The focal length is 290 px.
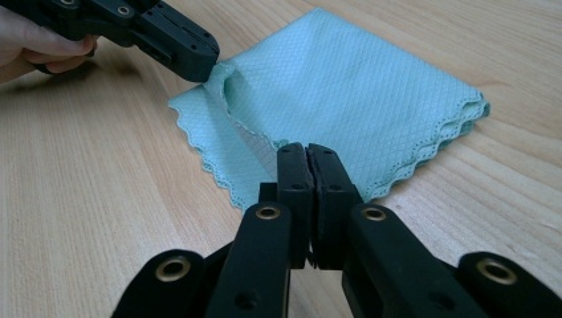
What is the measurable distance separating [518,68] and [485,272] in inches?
5.82

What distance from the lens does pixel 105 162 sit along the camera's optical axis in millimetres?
169

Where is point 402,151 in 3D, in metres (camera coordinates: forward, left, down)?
(0.133, -0.056, -0.003)

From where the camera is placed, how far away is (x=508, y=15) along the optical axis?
175mm

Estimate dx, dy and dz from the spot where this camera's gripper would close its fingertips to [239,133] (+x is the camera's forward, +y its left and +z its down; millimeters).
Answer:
(37, 30, -20)

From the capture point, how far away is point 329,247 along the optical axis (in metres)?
0.08

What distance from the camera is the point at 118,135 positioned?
0.589ft

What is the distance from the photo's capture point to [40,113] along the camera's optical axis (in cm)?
20.9

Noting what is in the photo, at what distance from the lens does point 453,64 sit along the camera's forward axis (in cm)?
16.1

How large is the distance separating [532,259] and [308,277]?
0.08m

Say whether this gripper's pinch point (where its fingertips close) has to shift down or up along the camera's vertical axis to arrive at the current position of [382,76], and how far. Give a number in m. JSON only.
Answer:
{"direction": "up", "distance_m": 0.052}

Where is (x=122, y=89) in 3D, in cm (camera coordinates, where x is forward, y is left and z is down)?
(20.6, 11.4, -5.0)

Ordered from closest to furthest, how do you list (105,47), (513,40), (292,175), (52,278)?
(292,175) → (52,278) → (513,40) → (105,47)

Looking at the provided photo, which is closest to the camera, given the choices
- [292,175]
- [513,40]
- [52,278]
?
[292,175]

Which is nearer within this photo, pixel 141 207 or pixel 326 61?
pixel 141 207

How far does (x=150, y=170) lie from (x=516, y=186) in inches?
6.87

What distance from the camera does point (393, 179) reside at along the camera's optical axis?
0.12 m

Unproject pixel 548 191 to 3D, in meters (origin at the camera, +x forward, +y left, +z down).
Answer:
(0.115, -0.107, 0.013)

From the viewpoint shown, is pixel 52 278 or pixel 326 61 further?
pixel 326 61

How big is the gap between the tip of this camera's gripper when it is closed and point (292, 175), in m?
0.03

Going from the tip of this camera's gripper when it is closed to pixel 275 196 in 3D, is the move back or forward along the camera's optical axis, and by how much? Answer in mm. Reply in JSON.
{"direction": "back", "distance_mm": 29}

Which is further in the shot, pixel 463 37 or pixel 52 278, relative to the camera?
pixel 463 37

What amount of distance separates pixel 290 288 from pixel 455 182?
0.272ft

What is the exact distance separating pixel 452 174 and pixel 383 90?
56mm

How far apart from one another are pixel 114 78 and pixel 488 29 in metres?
0.25

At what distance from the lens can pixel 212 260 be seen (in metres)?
0.06

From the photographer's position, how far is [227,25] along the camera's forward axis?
0.745ft
